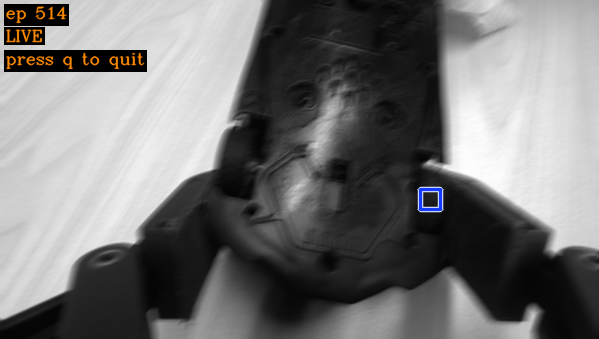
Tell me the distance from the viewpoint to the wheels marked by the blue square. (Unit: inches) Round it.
3
